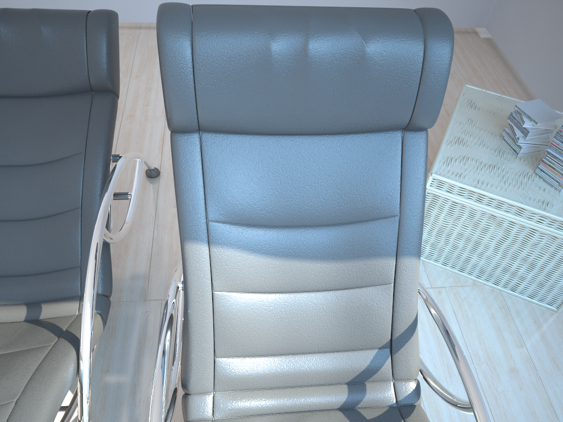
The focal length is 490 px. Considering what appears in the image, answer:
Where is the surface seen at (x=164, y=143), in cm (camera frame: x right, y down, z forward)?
(-65, -38, 272)

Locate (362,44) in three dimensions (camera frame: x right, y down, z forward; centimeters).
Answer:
(20, -41, 118)

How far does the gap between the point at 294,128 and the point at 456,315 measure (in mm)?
1259

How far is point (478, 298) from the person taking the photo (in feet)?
7.11

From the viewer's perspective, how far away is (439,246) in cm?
219

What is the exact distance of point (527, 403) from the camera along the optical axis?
186cm

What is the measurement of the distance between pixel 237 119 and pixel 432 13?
567 mm

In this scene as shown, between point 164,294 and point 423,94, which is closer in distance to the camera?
point 423,94

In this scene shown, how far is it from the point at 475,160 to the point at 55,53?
167cm

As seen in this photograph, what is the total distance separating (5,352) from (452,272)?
1800 mm

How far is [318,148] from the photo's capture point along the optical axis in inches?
53.2

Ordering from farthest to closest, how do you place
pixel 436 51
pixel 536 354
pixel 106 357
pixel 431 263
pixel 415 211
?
pixel 431 263 → pixel 536 354 → pixel 106 357 → pixel 415 211 → pixel 436 51

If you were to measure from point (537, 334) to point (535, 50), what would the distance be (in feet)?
6.66

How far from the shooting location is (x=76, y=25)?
1712 mm

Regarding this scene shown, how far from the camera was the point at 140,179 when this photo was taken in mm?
2108

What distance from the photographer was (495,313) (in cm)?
212

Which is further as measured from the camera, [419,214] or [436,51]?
[419,214]

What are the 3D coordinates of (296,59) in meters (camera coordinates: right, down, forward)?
(0.04, -0.37, 1.18)

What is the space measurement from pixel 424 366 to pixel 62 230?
127 cm

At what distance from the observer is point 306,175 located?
1355 mm

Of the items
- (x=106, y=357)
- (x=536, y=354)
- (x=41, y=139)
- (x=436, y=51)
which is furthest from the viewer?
(x=536, y=354)

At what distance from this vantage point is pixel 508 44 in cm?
350

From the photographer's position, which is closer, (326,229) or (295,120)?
(295,120)
